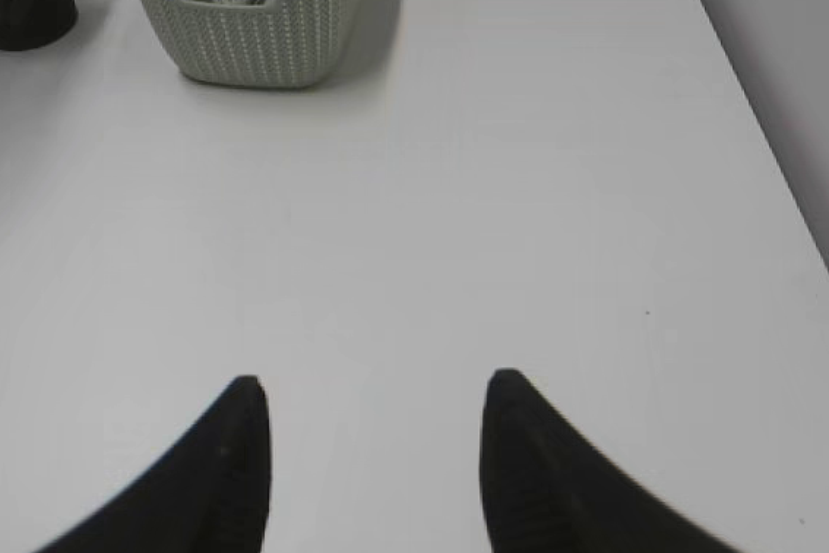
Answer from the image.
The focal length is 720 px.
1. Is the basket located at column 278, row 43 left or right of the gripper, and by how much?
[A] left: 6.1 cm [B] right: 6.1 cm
A
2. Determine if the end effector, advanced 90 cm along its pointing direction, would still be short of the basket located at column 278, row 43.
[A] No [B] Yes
A
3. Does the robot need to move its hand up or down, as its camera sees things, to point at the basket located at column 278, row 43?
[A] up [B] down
A
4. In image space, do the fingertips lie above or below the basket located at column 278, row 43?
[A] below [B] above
A
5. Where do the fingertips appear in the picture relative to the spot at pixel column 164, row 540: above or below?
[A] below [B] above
B
